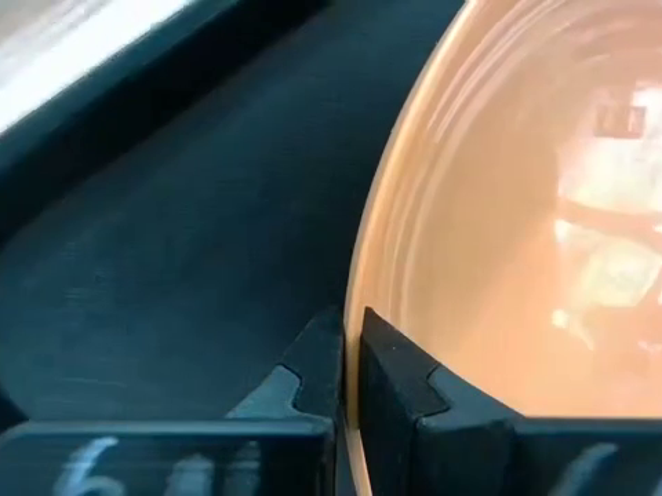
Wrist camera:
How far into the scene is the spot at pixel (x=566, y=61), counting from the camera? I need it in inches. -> I'd say 5.1 in.
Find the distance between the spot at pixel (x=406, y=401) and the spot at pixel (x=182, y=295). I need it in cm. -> Around 11.8 cm.
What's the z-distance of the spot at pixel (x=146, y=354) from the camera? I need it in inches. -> It's 6.3 in away.
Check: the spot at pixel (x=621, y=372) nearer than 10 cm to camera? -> No.
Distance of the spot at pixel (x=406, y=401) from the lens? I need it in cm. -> Roughly 6.4 cm from the viewpoint.
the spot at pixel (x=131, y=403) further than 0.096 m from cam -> Yes.
